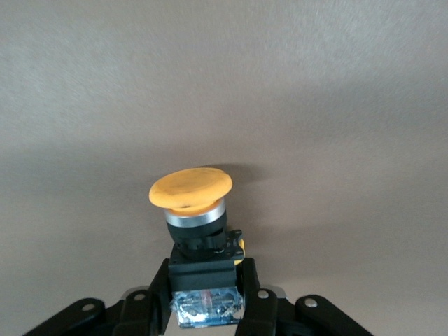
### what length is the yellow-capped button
That's around 3.7 cm.

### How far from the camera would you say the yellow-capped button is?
The yellow-capped button sits about 11.7 cm away.

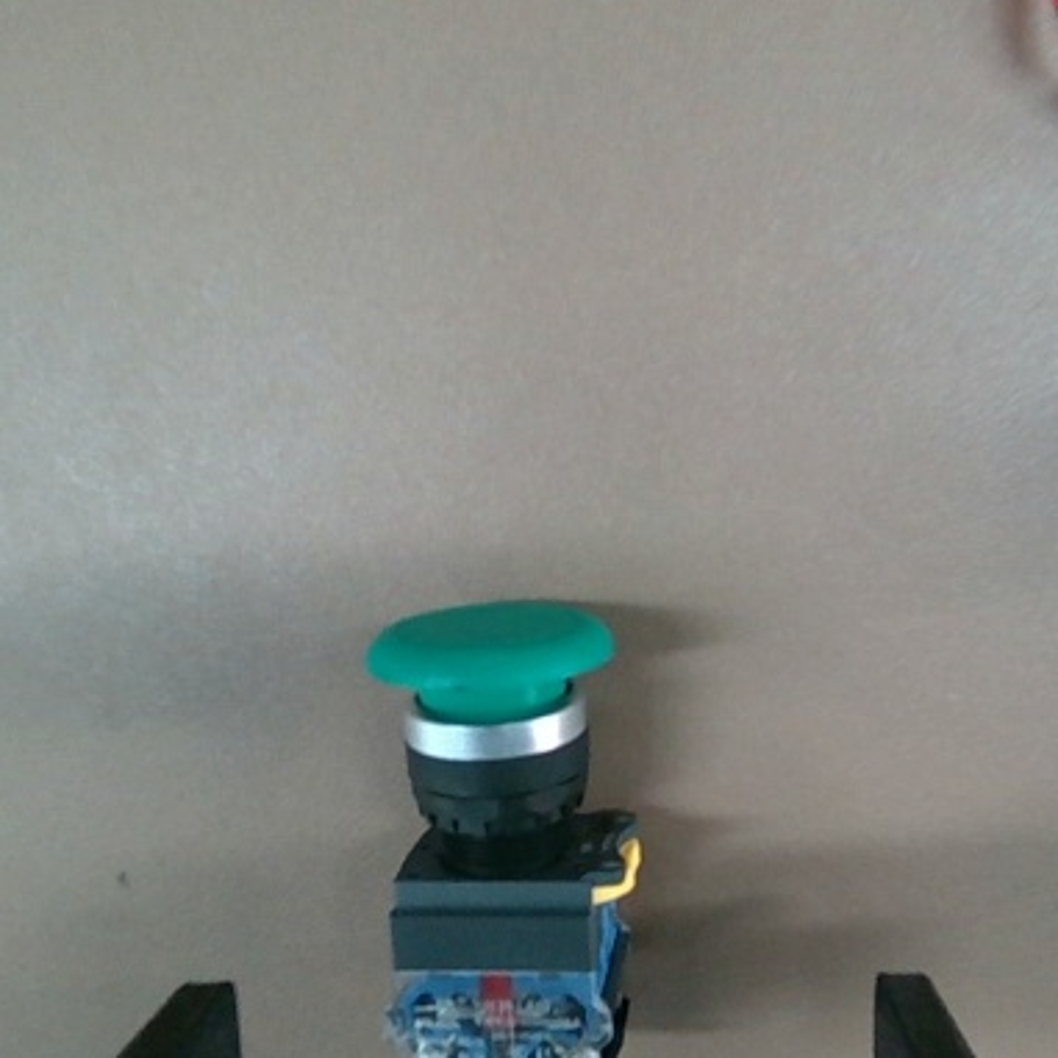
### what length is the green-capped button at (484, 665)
That's around 3.6 cm.

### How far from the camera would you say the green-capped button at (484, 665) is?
The green-capped button at (484, 665) sits about 16.1 cm away.

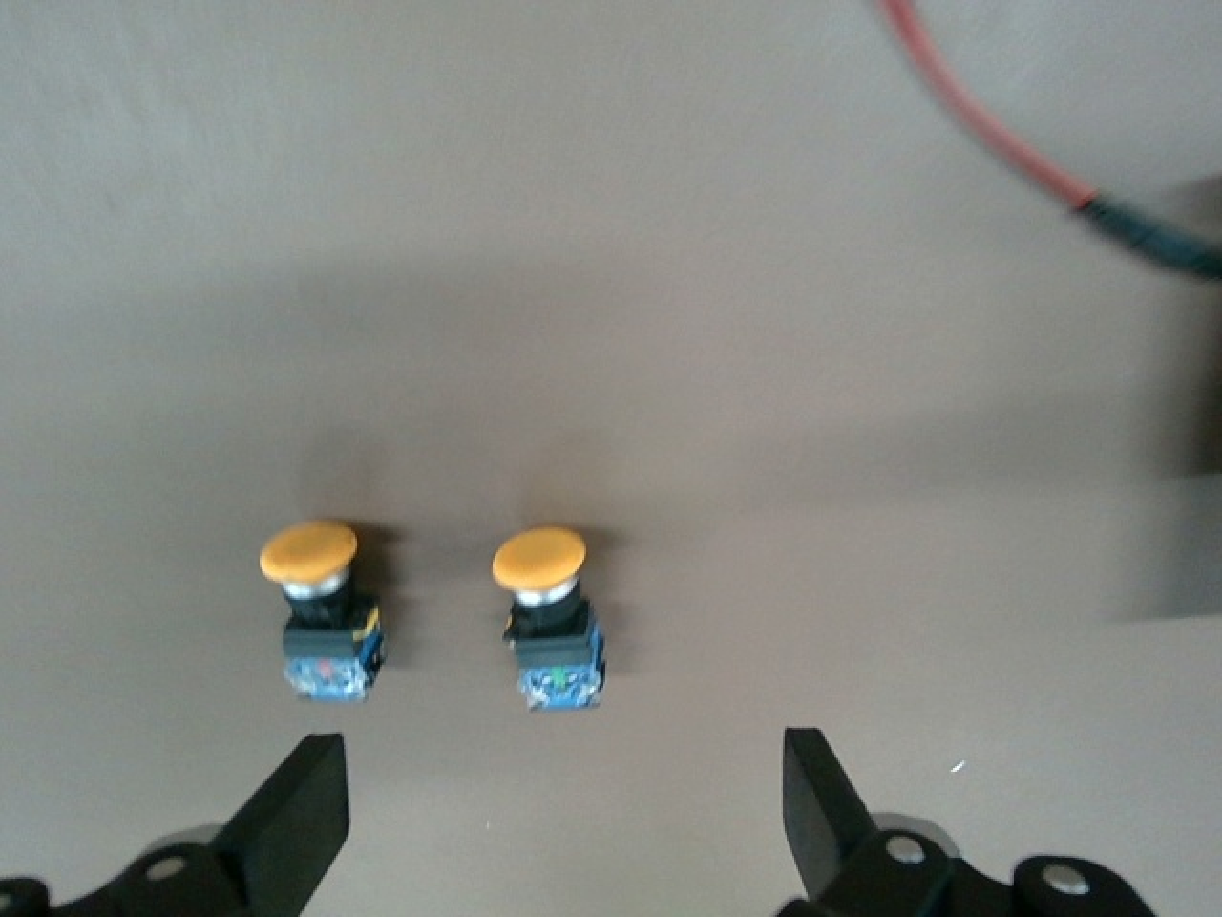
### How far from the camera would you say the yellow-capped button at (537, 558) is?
The yellow-capped button at (537, 558) sits about 30.6 cm away.

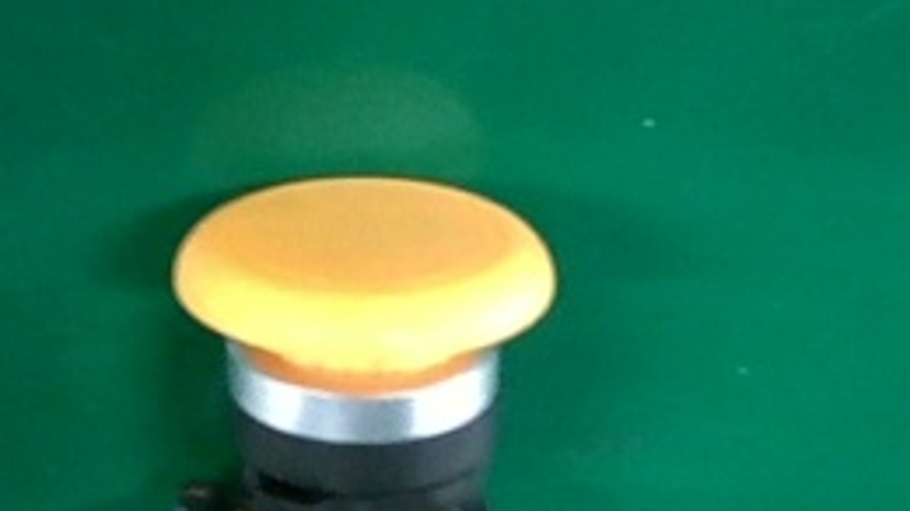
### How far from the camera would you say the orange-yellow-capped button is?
The orange-yellow-capped button sits about 13.9 cm away.

